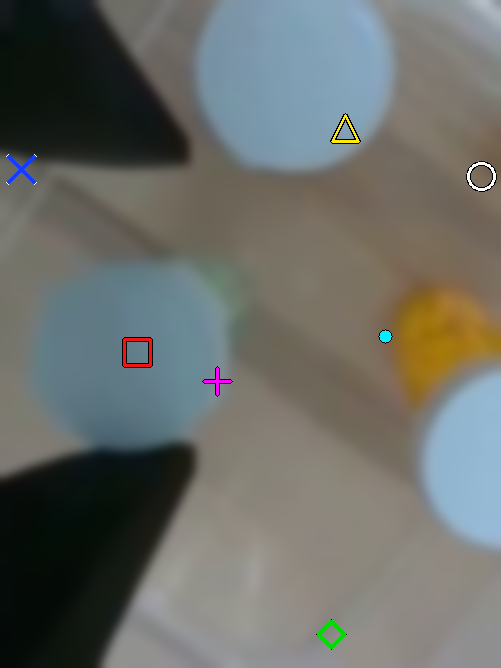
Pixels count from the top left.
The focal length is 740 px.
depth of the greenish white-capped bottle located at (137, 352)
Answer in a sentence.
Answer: The camera depth at the greenish white-capped bottle located at (137, 352) is 106 mm.
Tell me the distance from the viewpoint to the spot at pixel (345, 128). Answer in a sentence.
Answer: Relative to the camera, the spot at pixel (345, 128) sits at a depth of 94 mm.
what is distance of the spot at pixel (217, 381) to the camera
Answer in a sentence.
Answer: From the lens, the spot at pixel (217, 381) is about 106 mm away.
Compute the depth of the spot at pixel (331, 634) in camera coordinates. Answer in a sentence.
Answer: From the viewpoint of this photo, the spot at pixel (331, 634) is 189 mm away.
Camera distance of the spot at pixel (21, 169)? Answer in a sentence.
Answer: The z-distance from the camera to the spot at pixel (21, 169) is 167 mm.
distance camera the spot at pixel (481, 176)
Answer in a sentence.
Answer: Along the camera's viewing axis, the spot at pixel (481, 176) is 155 mm out.
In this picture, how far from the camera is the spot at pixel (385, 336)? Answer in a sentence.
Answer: The spot at pixel (385, 336) sits 167 mm from the camera.
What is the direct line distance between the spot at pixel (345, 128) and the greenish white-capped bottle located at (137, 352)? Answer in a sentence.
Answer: Measured in 3D, the distance from the spot at pixel (345, 128) to the greenish white-capped bottle located at (137, 352) is 42 mm.
